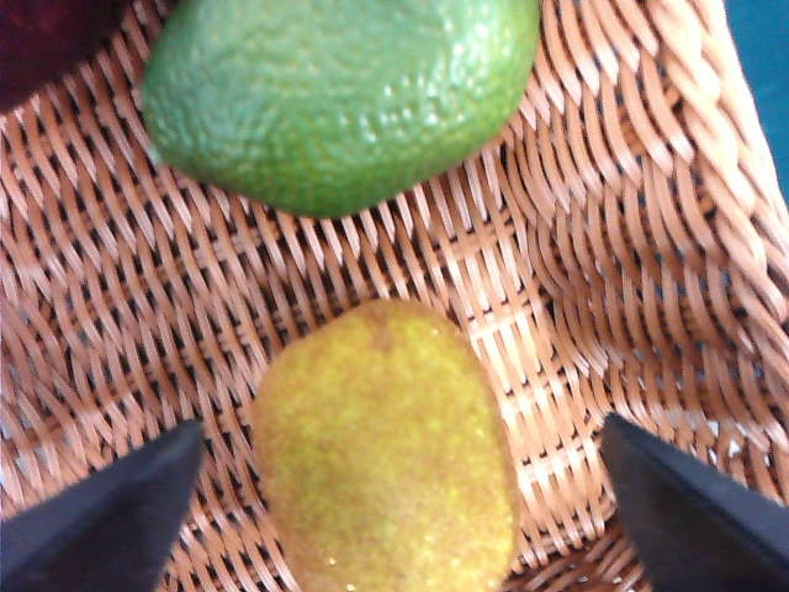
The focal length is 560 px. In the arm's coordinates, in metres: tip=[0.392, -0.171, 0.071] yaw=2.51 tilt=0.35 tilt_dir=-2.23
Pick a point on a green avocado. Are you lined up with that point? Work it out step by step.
Green avocado: pixel (339, 93)
Going straight down, the gripper lands at: (408, 431)
Offset right in the picture ≈ -0.013 m
Offset up in the picture ≈ 0.066 m
Picture right, in the arm's axes = (cos(yaw), sin(yaw)) = (cos(2.51), sin(2.51)) = (-0.807, 0.590)
Picture up, in the arm's axes = (-sin(yaw), cos(yaw)) = (-0.590, -0.807)
Move = offset right × picture right + offset up × picture up = -0.013 × (-0.807, 0.590) + 0.066 × (-0.590, -0.807) = (-0.028, -0.061) m
Goal = tip + move = (0.392, -0.171) + (-0.028, -0.061) = (0.364, -0.232) m
Length of the move = √((-0.028)² + (-0.061)²) = 0.067 m
Lined up (within 0.02 m)? 0.067 ≥ 0.02, so no
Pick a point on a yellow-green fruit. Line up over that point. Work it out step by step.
Yellow-green fruit: pixel (388, 450)
Going straight down, the gripper lands at: (408, 431)
Offset right in the picture ≈ -0.004 m
Offset up in the picture ≈ -0.002 m
Picture right, in the arm's axes = (cos(yaw), sin(yaw)) = (cos(2.51), sin(2.51)) = (-0.807, 0.590)
Picture up, in the arm's axes = (-sin(yaw), cos(yaw)) = (-0.590, -0.807)
Move = offset right × picture right + offset up × picture up = -0.004 × (-0.807, 0.590) + (-0.002) × (-0.590, -0.807) = (0.004, -0.001) m
Goal = tip + move = (0.392, -0.171) + (0.004, -0.001) = (0.396, -0.172) m
Length of the move = √(0.004² + (-0.001)²) = 0.004 m
Lined up to begin with (within 0.02 m)? 0.004 < 0.02, so yes
